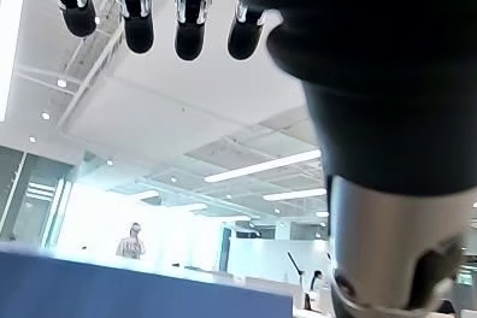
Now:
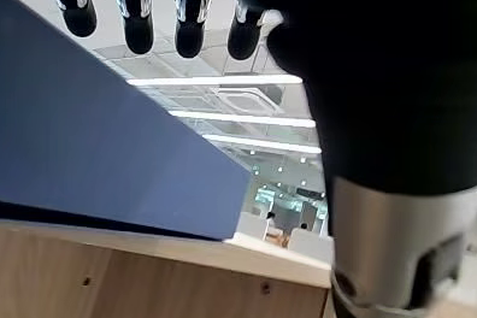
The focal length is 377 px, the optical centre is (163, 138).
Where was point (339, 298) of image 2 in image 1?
on the gripper
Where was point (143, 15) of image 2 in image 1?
on the gripper
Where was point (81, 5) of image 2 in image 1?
on the gripper
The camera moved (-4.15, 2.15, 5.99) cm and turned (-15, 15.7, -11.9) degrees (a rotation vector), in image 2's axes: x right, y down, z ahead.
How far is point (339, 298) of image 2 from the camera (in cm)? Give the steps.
Same point in image 1: it moves with the camera, so can't triangulate
Estimated depth ≈ 11.8 cm
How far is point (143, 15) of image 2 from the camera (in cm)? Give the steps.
Same point in image 1: it moves with the camera, so can't triangulate
Estimated depth ≈ 15.9 cm
